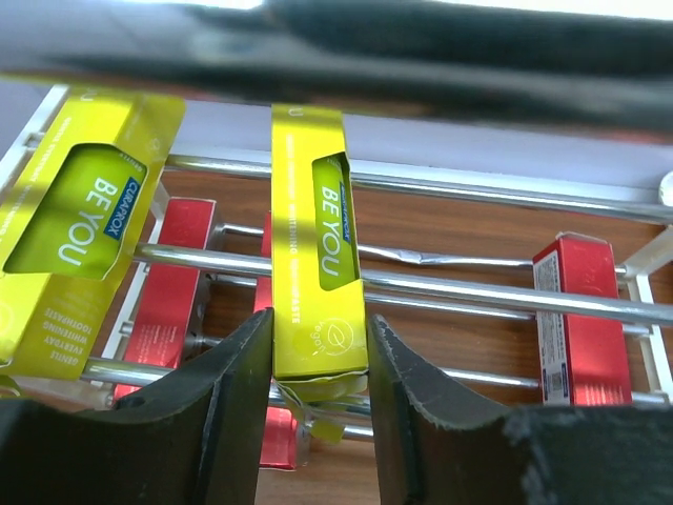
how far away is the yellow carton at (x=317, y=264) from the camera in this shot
Its depth is about 6.0 inches.
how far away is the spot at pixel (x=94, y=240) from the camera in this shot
Its depth is about 6.8 inches.
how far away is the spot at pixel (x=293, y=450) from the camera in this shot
Its depth is about 10.5 inches.
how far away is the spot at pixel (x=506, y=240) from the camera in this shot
Its depth is about 16.6 inches.
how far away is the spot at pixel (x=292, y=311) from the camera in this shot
Its depth is about 5.6 inches.
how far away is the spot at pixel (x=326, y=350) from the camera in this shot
Its depth is about 5.4 inches.
